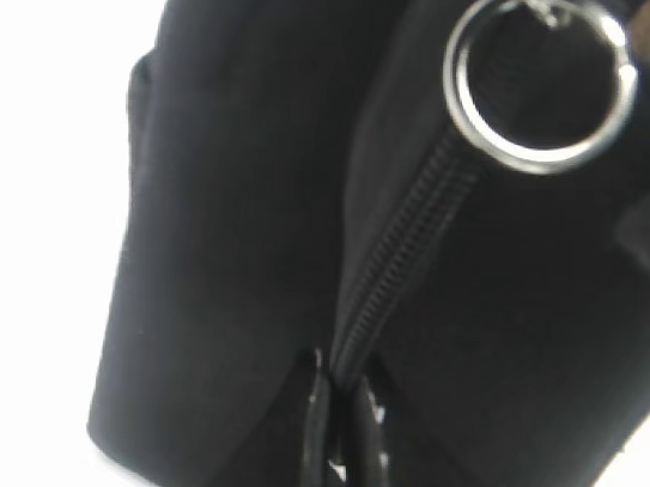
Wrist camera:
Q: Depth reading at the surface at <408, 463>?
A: It's roughly 8 centimeters from the lens.
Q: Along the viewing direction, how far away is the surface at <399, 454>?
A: Close to 8 centimeters.
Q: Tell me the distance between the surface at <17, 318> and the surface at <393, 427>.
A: Straight line: 15 centimeters.
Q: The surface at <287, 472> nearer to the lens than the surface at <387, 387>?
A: yes
